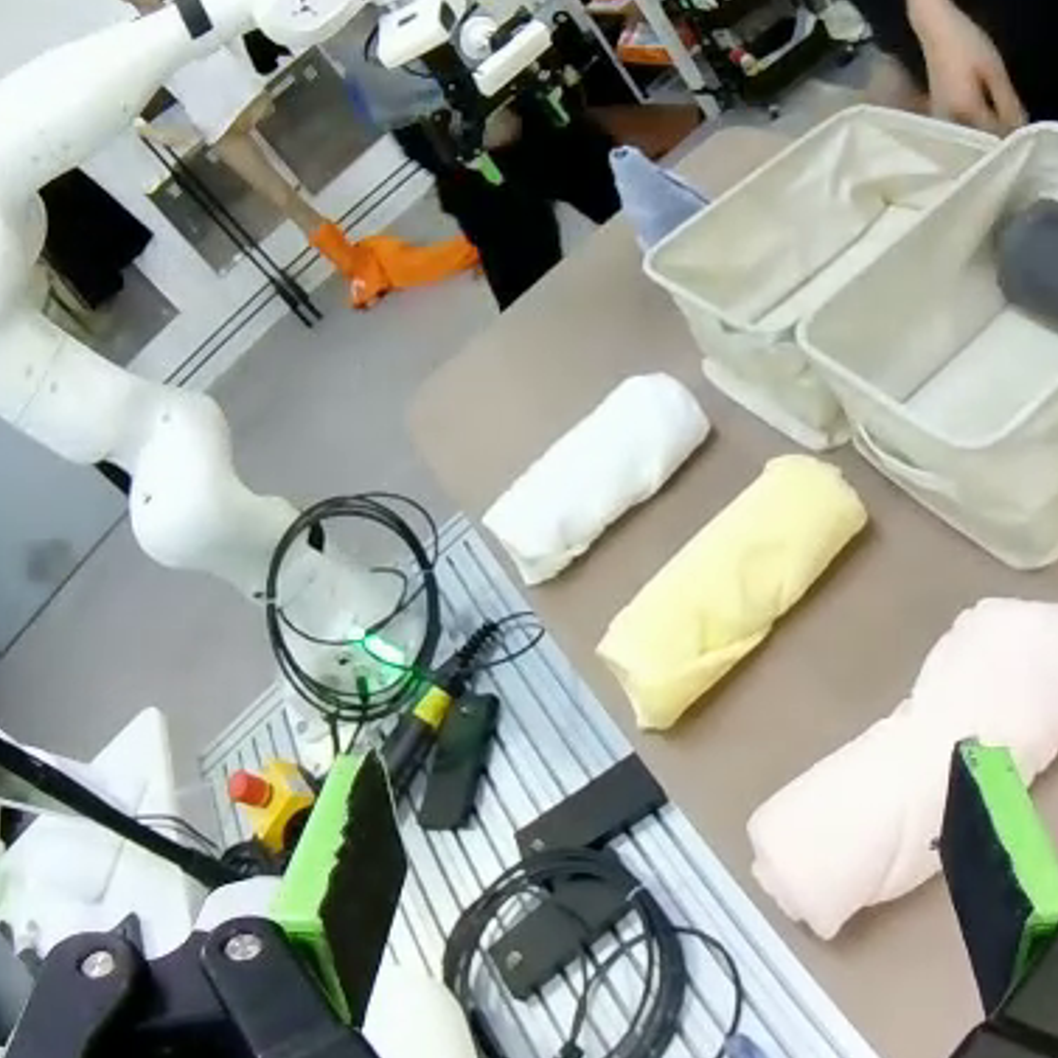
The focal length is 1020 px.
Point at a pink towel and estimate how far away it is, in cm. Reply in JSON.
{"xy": [1020, 674], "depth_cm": 54.5}
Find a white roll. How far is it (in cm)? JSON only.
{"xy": [618, 456], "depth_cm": 87.2}
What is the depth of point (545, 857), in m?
0.866
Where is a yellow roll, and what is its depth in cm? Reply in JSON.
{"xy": [756, 559], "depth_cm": 71.2}
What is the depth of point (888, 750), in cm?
54.9
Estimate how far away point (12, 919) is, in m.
1.101
